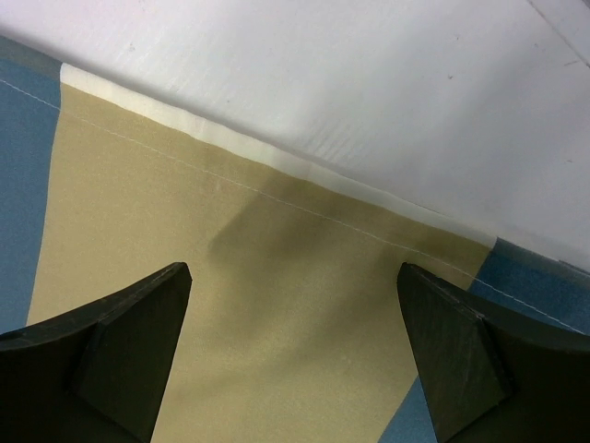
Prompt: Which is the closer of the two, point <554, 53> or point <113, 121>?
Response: point <554, 53>

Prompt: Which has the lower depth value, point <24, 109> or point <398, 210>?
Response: point <398, 210>

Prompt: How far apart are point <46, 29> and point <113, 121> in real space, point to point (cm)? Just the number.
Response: 5.3

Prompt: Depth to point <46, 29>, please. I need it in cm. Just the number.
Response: 16.6

